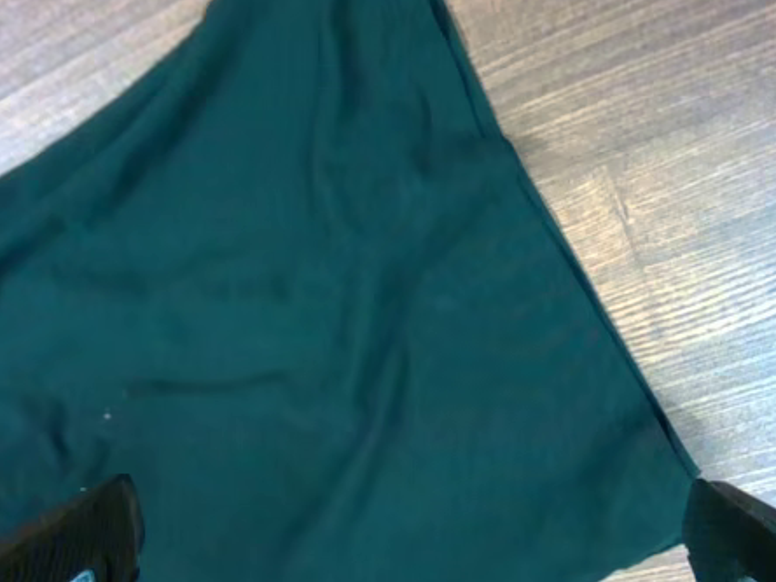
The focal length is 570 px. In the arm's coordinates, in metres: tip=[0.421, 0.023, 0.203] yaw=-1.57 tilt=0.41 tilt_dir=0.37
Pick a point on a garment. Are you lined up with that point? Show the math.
Garment: at (252, 308)
Going straight down, the gripper lands at: (487, 345)
Error right in the image ≈ -0.134 m
Error up in the image ≈ 0.017 m
Image right, in the arm's axes = (cos(yaw), sin(yaw)) = (cos(-1.57), sin(-1.57)) = (0.001, -1.000)
Image up, in the arm's axes = (-sin(yaw), cos(yaw)) = (1.000, 0.001)
Move = error right * image right + error up * image up = -0.134 * (0.001, -1.000) + 0.017 * (1.000, 0.001) = (0.017, 0.134) m
New position = tip + move = (0.421, 0.023) + (0.017, 0.134) = (0.438, 0.157) m
Distance to move = sqrt(0.017^2 + 0.134^2) = 0.135 m
Lined up (within 0.02 m)? 0.135 >= 0.02, so no
